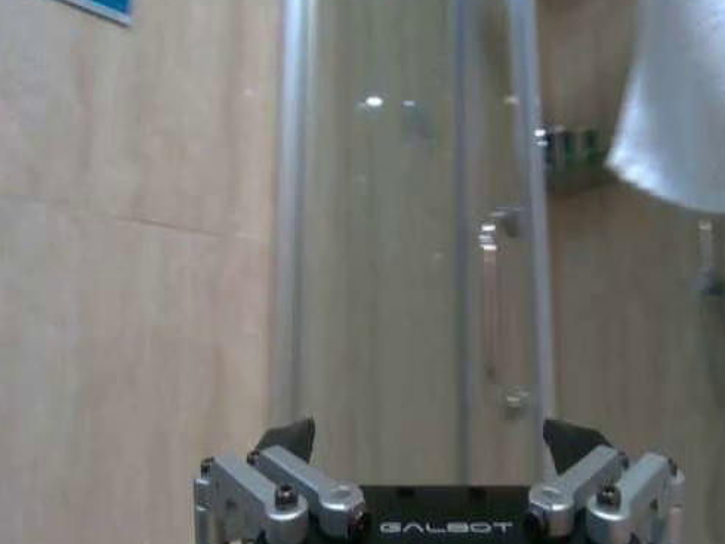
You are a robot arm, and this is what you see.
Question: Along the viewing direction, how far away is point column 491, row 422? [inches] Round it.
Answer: around 18in

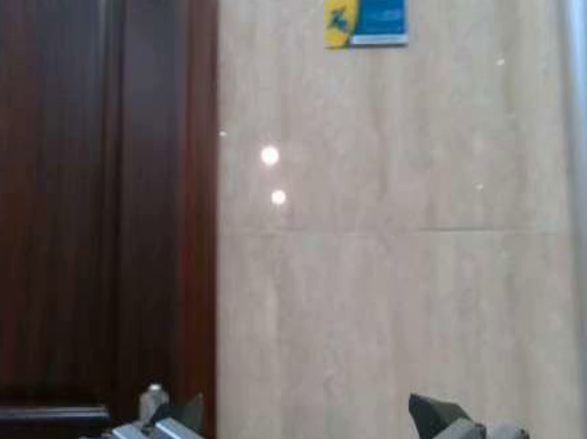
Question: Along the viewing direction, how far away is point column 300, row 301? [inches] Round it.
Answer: around 24in

